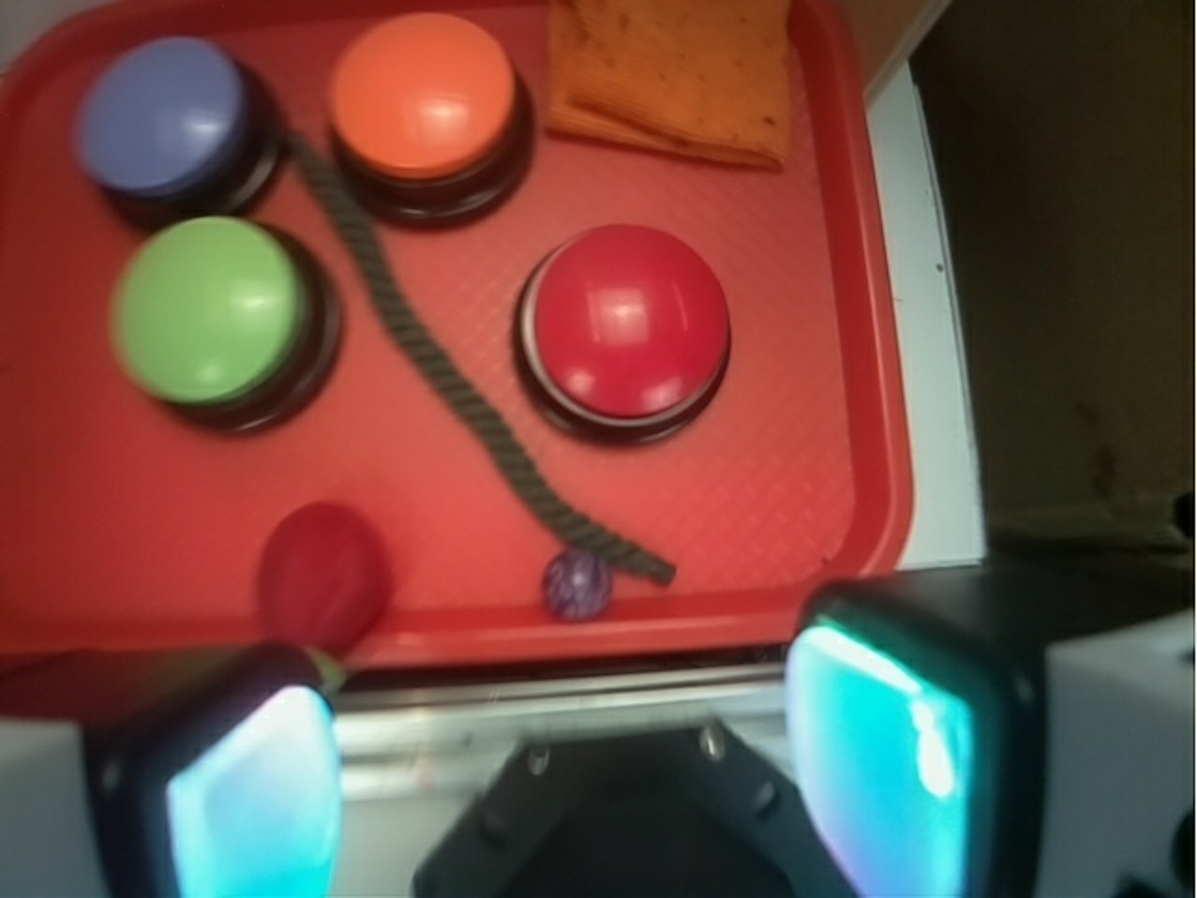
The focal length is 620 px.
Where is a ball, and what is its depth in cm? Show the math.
Location: (578, 586)
Edge pixels: (577, 550), (577, 620)
Apparent span = 620 - 550 = 70 px
Physical span ≈ 2.5 cm
Depth = focal length × physical span / apparent span = 620 × 2.5 / 70 = 22.1 cm
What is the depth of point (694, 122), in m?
0.253
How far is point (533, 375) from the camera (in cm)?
23.1
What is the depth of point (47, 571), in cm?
23.7
